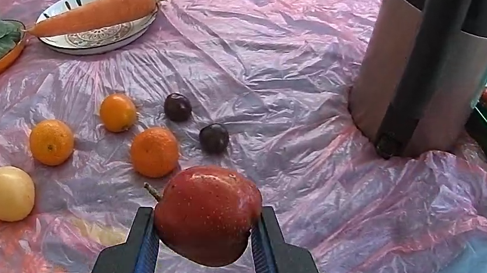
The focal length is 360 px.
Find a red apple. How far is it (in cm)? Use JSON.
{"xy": [207, 209], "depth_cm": 10.2}
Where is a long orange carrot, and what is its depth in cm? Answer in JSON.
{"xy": [136, 2], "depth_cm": 49.0}
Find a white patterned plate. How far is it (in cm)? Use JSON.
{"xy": [107, 38], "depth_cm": 47.6}
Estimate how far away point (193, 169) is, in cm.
11.2
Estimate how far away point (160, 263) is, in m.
0.257
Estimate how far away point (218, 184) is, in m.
0.105
